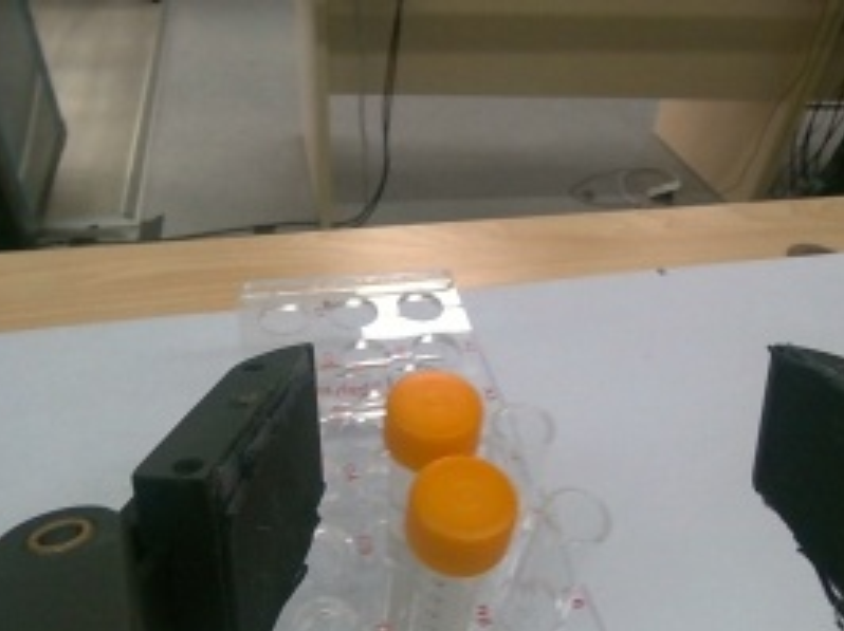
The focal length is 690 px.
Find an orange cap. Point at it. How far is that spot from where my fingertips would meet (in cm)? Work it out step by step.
Where the fingertips would meet: pixel (529, 392), depth ≈ 11.2 cm
Orange cap: pixel (461, 496), depth ≈ 12.7 cm
Ahead = object depth − fingertip depth = 12.7 − 11.2 = 1.5 cm
Right of the fingertips ≈ -1.1 cm
Down from the fingertips ≈ 1.9 cm
Distance = √(ahead² + right² + down²) = √(1.5² + (-1.1)² + 1.9²) = 2.7 cm
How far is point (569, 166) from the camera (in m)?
2.033
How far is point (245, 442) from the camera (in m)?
0.074
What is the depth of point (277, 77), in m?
2.308
